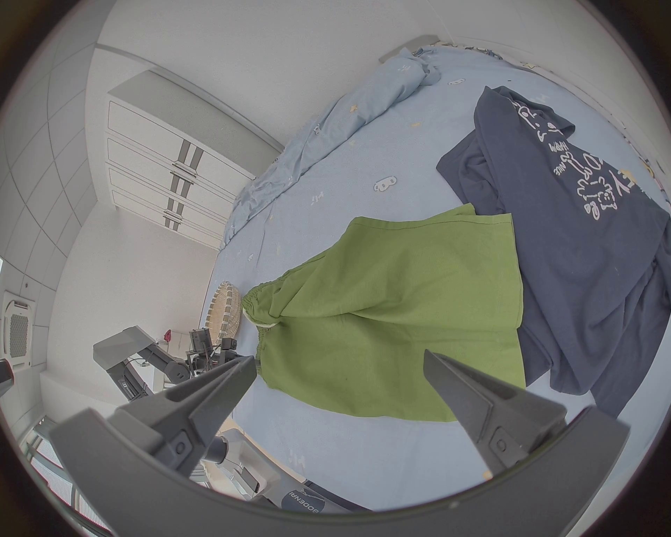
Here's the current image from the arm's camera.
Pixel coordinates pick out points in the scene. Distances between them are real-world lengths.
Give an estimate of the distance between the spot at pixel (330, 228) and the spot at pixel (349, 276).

~18.5 centimetres

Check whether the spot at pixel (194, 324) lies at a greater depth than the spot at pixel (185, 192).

Yep

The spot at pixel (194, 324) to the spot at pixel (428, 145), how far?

~359.4 centimetres

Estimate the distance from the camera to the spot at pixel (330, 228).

~41.4 centimetres

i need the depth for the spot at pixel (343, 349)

~26.9 centimetres

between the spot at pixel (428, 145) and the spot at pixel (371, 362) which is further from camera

The spot at pixel (428, 145)

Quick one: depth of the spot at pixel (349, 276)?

~26.5 centimetres

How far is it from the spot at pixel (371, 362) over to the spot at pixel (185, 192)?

~202.2 centimetres

